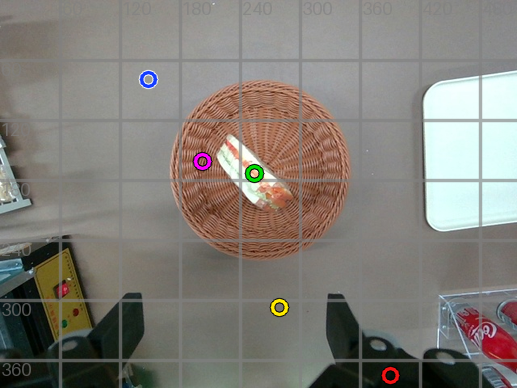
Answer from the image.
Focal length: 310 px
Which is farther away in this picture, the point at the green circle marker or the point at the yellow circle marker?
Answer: the point at the yellow circle marker
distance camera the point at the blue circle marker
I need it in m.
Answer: 0.540 m
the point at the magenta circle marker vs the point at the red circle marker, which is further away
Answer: the point at the magenta circle marker
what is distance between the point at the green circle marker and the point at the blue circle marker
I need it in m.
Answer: 0.262 m
